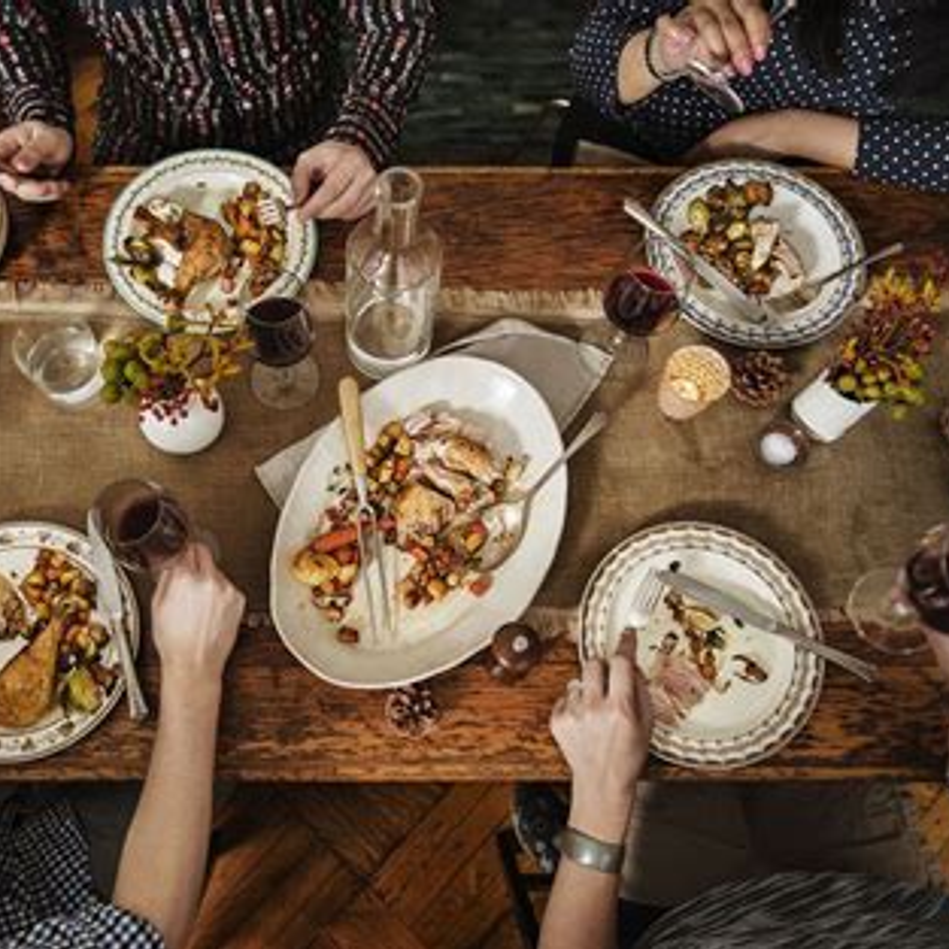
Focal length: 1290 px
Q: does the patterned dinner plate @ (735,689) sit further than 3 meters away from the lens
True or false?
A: false
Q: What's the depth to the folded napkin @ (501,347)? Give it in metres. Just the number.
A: 1.41
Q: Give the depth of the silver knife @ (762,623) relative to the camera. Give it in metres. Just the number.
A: 1.25
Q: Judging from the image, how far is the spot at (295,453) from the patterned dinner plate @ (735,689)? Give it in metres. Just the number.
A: 0.50
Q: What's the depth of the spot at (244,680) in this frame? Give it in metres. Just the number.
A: 1.28
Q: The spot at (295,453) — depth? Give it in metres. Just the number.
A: 1.34
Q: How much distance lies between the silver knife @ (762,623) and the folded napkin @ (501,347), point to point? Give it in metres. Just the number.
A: 0.40
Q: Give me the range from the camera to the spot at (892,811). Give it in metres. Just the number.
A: 1.49
